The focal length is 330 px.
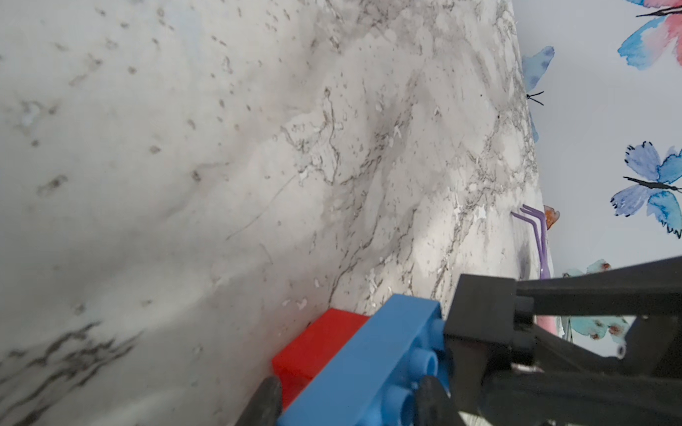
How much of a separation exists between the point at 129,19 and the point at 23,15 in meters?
0.021

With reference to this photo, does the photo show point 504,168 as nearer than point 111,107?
No

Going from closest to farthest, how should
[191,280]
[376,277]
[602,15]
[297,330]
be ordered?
[191,280], [297,330], [376,277], [602,15]

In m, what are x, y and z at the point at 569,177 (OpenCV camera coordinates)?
(0.392, -0.057, 0.568)

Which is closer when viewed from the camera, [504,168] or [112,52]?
[112,52]

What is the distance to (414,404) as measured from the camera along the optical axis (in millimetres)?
84

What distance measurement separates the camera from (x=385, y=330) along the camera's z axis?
10.4 cm

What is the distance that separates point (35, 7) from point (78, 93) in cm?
1.7

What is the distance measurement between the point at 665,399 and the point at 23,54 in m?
0.164

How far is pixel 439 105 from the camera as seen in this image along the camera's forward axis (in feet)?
0.748

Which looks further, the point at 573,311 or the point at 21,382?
the point at 573,311

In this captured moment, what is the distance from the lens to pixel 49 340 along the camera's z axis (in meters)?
0.069

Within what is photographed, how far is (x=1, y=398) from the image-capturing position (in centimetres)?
6.3

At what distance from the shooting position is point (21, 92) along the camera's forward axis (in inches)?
2.62

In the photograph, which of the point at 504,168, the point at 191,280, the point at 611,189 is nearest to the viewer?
the point at 191,280

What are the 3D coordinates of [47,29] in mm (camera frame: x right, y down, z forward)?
(-62, -36, 70)

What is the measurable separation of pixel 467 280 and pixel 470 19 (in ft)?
0.858

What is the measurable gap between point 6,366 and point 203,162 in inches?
2.22

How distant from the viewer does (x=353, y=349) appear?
0.099 meters

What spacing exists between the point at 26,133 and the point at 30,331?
0.121 ft

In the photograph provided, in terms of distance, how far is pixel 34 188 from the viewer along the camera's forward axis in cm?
6.8

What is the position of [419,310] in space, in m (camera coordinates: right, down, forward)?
(0.026, 0.030, 0.110)

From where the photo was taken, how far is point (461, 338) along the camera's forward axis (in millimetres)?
103
